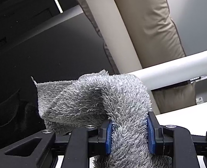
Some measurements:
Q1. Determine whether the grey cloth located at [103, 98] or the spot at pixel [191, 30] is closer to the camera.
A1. grey cloth located at [103, 98]

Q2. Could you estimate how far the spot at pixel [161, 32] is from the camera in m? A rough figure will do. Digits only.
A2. 1.3

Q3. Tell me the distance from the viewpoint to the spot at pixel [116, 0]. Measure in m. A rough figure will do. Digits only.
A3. 1.2

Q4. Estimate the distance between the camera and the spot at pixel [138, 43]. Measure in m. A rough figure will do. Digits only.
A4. 1.3

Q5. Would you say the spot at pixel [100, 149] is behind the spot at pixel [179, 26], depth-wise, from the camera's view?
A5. No

